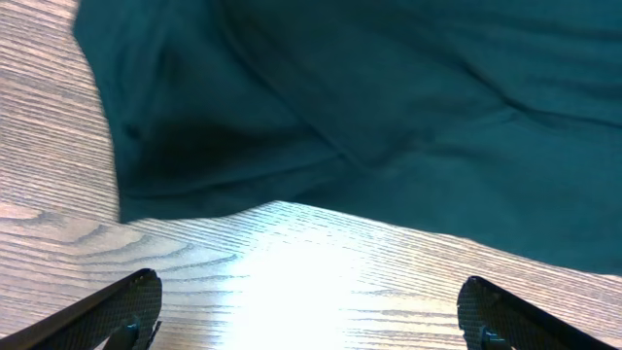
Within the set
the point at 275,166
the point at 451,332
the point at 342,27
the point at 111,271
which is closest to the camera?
the point at 342,27

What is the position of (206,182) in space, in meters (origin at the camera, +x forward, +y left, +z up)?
(0.211, 0.071, -0.004)

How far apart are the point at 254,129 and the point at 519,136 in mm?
173

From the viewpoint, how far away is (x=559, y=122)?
202 mm

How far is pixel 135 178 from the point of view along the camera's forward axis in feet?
0.686

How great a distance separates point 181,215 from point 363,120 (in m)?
0.140

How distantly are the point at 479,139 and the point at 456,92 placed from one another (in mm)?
36

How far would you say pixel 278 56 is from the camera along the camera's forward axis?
0.185 meters

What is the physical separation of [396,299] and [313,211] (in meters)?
0.102

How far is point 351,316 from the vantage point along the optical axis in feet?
0.830

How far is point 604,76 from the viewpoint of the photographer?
19.3cm

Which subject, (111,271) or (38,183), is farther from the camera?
(111,271)

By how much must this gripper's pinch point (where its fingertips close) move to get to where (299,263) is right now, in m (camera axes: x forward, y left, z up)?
(0.140, 0.008, -0.032)

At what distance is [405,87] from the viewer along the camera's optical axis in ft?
0.623

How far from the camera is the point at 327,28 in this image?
0.180 metres

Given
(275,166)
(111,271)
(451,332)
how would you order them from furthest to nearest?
(451,332) > (111,271) > (275,166)

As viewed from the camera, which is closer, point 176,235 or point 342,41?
point 342,41

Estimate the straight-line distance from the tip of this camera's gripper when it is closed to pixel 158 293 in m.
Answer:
0.046

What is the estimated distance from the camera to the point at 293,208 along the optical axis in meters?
0.219

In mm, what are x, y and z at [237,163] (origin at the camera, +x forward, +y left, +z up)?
(207, 49, 8)

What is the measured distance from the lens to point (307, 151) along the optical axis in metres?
0.205

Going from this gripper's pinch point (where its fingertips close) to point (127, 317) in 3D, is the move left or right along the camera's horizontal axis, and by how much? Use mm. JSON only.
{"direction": "left", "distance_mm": 46}

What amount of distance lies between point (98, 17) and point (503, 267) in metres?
0.318

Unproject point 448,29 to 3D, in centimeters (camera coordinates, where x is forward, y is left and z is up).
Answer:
(18.0, -7.8, 8.4)

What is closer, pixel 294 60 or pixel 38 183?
pixel 294 60

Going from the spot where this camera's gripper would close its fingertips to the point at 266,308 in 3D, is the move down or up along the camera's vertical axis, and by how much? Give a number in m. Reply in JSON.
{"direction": "down", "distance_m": 0.071}

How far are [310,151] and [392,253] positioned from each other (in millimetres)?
99
